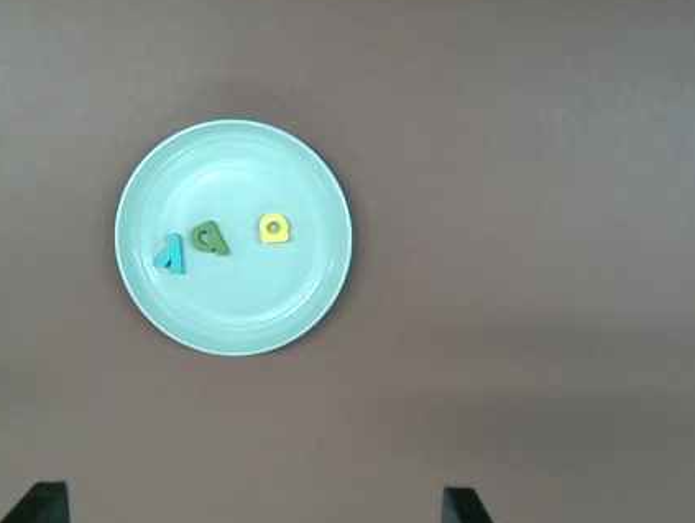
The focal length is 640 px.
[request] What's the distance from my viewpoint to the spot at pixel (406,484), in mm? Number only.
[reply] 592
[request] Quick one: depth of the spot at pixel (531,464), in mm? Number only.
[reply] 597
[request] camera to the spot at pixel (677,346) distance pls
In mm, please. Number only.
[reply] 592
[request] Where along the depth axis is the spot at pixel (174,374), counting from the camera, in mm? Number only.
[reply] 567
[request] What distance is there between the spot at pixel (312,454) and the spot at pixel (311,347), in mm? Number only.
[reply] 101
